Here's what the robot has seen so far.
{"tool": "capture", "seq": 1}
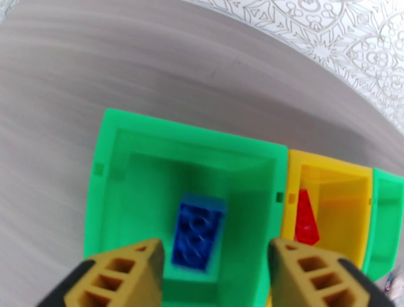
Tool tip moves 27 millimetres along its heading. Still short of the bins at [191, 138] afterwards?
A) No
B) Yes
B
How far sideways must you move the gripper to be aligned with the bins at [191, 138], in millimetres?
Left: 13 millimetres.
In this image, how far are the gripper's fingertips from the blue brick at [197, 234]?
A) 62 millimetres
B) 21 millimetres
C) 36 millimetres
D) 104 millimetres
A
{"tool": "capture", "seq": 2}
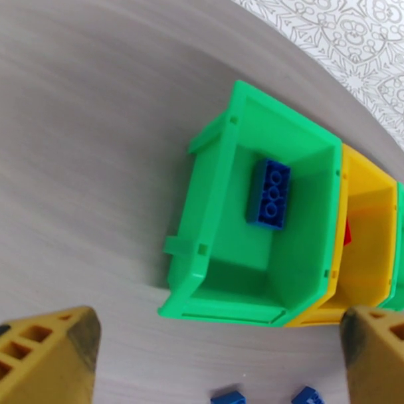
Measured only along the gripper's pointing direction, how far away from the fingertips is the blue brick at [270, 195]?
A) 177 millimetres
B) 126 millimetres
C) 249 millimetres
A
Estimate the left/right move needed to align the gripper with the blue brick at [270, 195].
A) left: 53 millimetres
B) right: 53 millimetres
B
